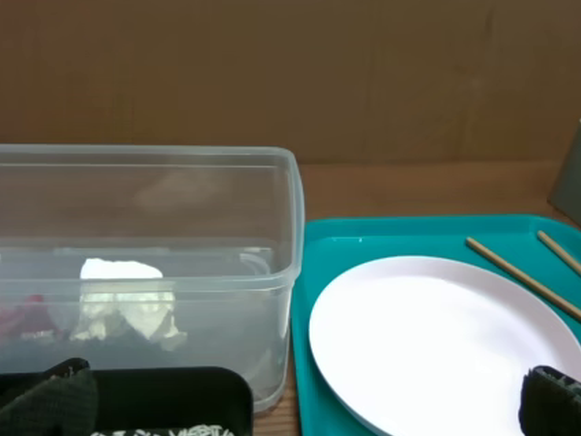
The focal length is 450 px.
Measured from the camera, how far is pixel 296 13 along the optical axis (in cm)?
52.2

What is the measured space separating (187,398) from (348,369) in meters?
0.104

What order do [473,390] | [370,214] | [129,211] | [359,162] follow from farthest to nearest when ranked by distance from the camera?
[359,162] → [370,214] → [129,211] → [473,390]

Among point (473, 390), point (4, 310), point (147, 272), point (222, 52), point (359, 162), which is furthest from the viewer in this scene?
point (359, 162)

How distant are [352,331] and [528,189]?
0.371 metres

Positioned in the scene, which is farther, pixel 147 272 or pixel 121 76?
pixel 121 76

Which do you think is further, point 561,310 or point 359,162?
point 359,162

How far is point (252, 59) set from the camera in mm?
546

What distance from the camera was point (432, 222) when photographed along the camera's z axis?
45.1 cm

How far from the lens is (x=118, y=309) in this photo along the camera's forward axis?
0.763ft

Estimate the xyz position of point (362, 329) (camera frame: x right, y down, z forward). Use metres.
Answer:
(0.053, 0.082, 0.324)

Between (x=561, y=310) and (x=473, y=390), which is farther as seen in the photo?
(x=561, y=310)

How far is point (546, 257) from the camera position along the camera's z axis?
1.380 feet

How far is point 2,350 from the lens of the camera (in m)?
0.246

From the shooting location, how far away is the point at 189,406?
0.253m

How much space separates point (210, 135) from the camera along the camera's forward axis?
590mm

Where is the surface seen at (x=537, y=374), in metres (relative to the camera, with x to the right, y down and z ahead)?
(0.051, 0.032, 0.087)

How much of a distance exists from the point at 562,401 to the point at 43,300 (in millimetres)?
231

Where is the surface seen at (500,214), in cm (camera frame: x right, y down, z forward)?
(24.4, -0.4, 50.2)

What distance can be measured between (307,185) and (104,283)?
0.362m

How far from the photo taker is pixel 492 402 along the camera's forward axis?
10.69 inches

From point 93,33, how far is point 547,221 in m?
0.544

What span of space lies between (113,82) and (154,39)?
2.96 inches
